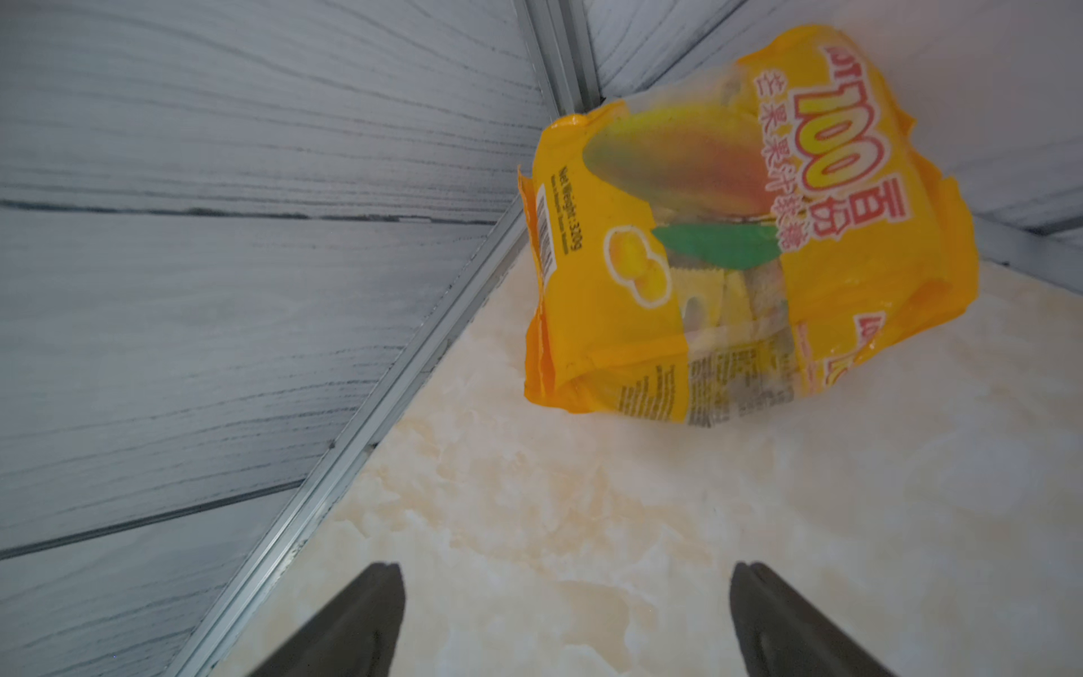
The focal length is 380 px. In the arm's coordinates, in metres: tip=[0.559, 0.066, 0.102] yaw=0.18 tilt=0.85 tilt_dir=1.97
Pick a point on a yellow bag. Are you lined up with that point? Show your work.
Yellow bag: at (750, 236)
Going straight down, the gripper lands at: (601, 544)
Gap right in the image ≈ 0.071 m
Gap up in the image ≈ 0.110 m
Image right, in the arm's axes = (cos(yaw), sin(yaw)) = (cos(0.18), sin(0.18)) = (0.984, 0.179)
Image up, in the arm's axes = (-sin(yaw), cos(yaw)) = (-0.179, 0.984)
Move = gap right × image right + gap up × image up = 0.071 × (0.984, 0.179) + 0.110 × (-0.179, 0.984) = (0.050, 0.121) m
Target = tip + move = (0.559, 0.066) + (0.050, 0.121) = (0.609, 0.187) m
Distance to move = √(0.050² + 0.121²) = 0.131 m
Lined up (within 0.02 m)? 0.131 ≥ 0.02, so no
